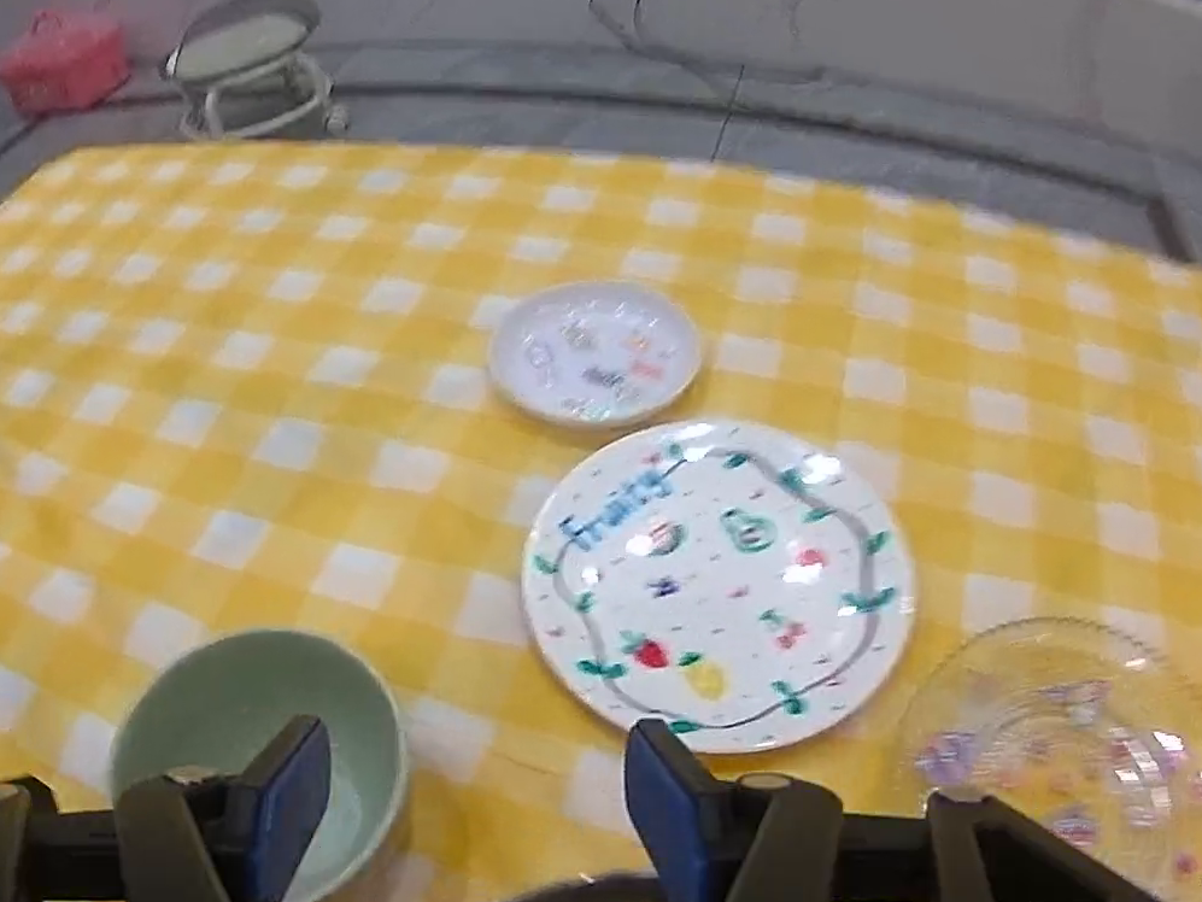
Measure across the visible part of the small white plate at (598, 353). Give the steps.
Actual size ≈ 9.4 cm
Opposite edges: (488, 356), (702, 356)
Size in the image = 702 − 488 = 214 px
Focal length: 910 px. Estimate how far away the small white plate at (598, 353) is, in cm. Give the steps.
Distance = focal length × actual size / size in the image = 910 × 9.4 / 214 = 40.0 cm
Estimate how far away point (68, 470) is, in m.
0.40
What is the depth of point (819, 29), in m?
1.28
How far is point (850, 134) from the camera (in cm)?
121.6
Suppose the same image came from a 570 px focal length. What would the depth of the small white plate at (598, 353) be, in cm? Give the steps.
Distance = focal length × actual size / size in the image = 570 × 9.4 / 214 = 25.0 cm
